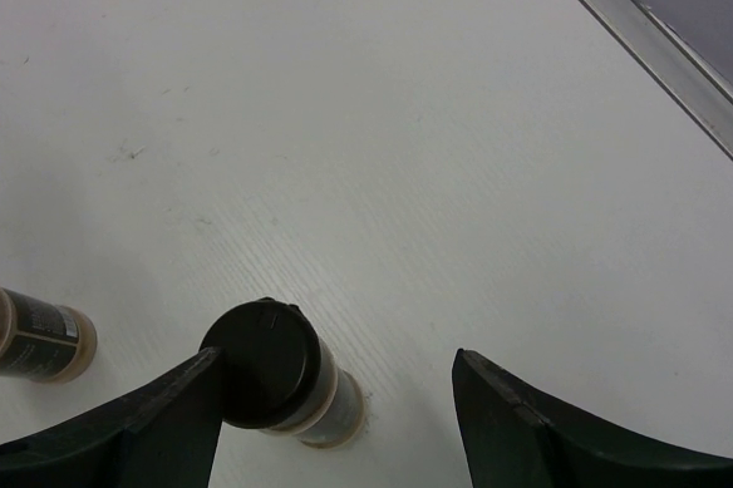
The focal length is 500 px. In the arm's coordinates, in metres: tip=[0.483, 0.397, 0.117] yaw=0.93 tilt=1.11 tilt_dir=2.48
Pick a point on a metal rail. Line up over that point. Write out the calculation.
Metal rail: at (670, 53)
Where the gripper would land: (337, 362)
Offset right in the picture ≈ 0.208 m
Offset up in the picture ≈ 0.200 m
Picture right, in the arm's axes = (cos(yaw), sin(yaw)) = (cos(0.93), sin(0.93)) = (0.598, 0.802)
Picture up, in the arm's axes = (-sin(yaw), cos(yaw)) = (-0.802, 0.598)
Move = offset right · picture right + offset up · picture up = 0.208 · (0.598, 0.802) + 0.200 · (-0.802, 0.598) = (-0.036, 0.286) m
New position = tip + move = (0.483, 0.397) + (-0.036, 0.286) = (0.447, 0.683) m
Distance to move = √((-0.036)² + 0.286²) = 0.288 m
Lined up before the move (within 0.02 m)? 0.288 ≥ 0.02, so no
